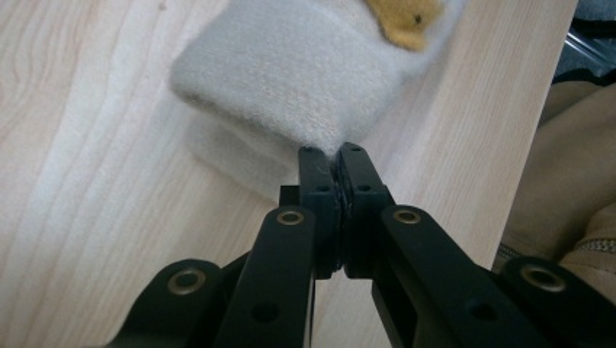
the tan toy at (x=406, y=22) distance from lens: 6.1 inches
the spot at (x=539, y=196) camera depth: 8.0 inches
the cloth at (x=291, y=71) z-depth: 4.8 inches
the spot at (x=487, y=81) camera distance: 8.0 inches
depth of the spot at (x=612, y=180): 7.5 inches
